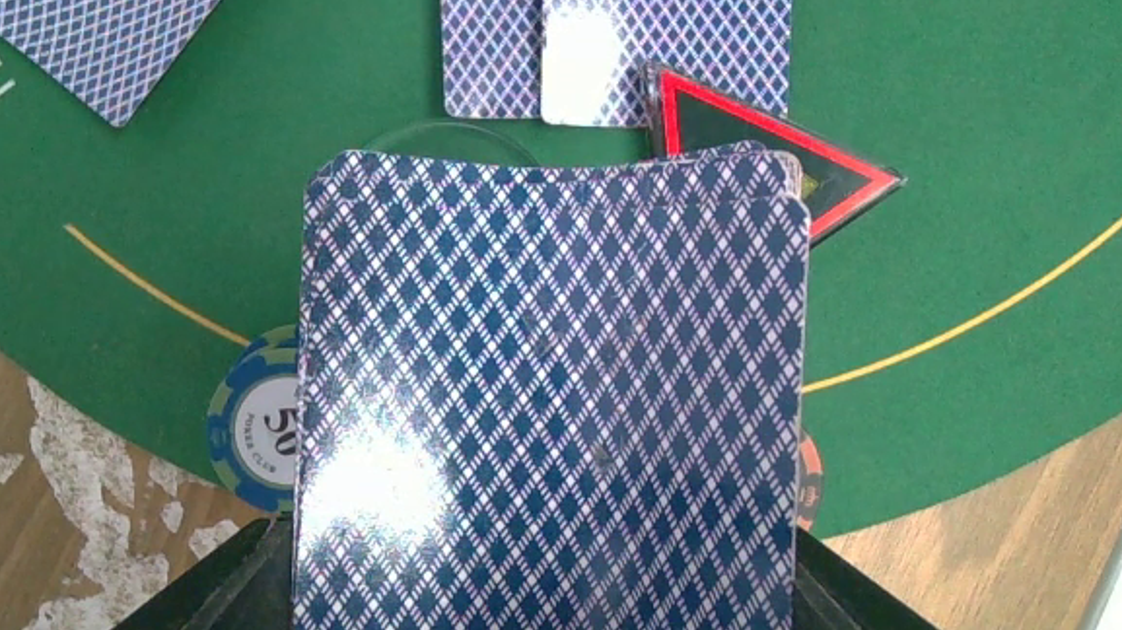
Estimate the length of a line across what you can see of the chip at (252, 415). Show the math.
Physical size ≈ 3.9 cm
Endpoints: (252, 343), (252, 504)
Size in the image = 504 - 343 = 161 px
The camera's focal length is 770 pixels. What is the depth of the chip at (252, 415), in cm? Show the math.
Distance = focal length · physical size / size in the image = 770 · 3.9 / 161 = 18.7 cm
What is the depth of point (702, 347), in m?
0.08
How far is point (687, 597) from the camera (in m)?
0.08
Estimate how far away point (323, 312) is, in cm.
7.9
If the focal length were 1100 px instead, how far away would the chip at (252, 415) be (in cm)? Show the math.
Distance = focal length · physical size / size in the image = 1100 · 3.9 / 161 = 26.6 cm
